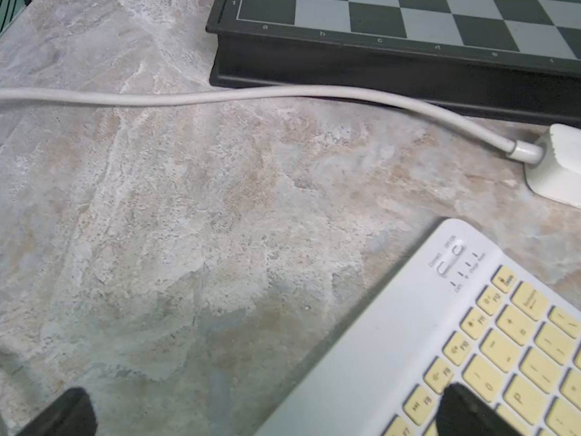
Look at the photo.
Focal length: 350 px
Determine the distance from point x=304, y=127 to point x=3, y=199. Measure in metres. Tell me briefly. -> The Euclidean distance from point x=304, y=127 to point x=3, y=199 measures 0.195 m.
Find the depth of point x=76, y=412. Measure in metres. Tell me briefly. -> Point x=76, y=412 lies at roughly 0.084 m from the camera.
Tell me the distance between the camera and point x=3, y=199. Measure in metres. Tell me briefly. -> The depth at point x=3, y=199 is 0.194 m.
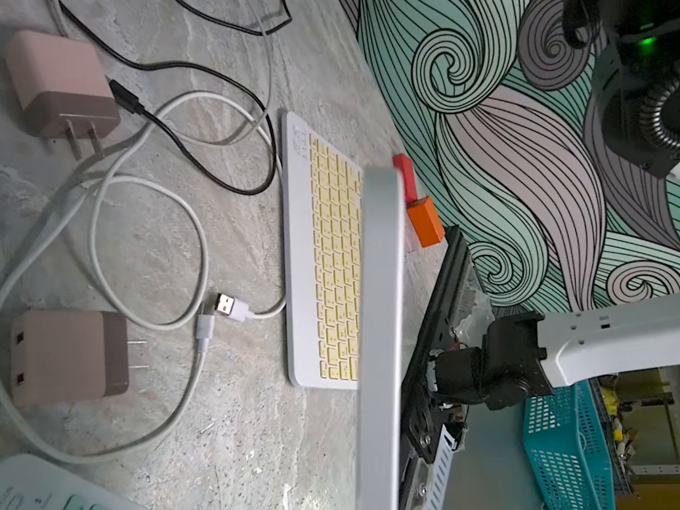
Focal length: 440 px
Determine the distance from point x=616, y=255 to point x=673, y=149. Measure in metres. Tell me briefly. -> The Euclidean distance from point x=616, y=255 to point x=673, y=149 measures 0.498 m.
Find the depth of point x=616, y=255. Measure in metres. Tell me briefly. -> Point x=616, y=255 lies at roughly 0.699 m from the camera.
Tell me the distance between the camera and point x=178, y=501. Measure in metres. Tell me briefly. -> The depth at point x=178, y=501 is 0.261 m.
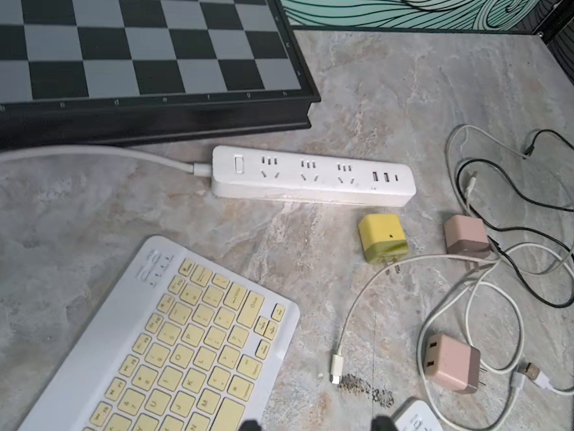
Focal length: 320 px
Determine the distance from point x=208, y=122 to point x=103, y=204. Measure in metres. Tell me briefly. -> The Euclidean distance from point x=208, y=122 to point x=103, y=204 measures 0.126 m.
Find the depth of point x=462, y=160. Measure in metres. Tell me briefly. -> Point x=462, y=160 lies at roughly 0.446 m from the camera.
Tell me the distance between the camera and point x=208, y=122. Measure in metres. Tell me briefly. -> The depth at point x=208, y=122 is 0.358 m.
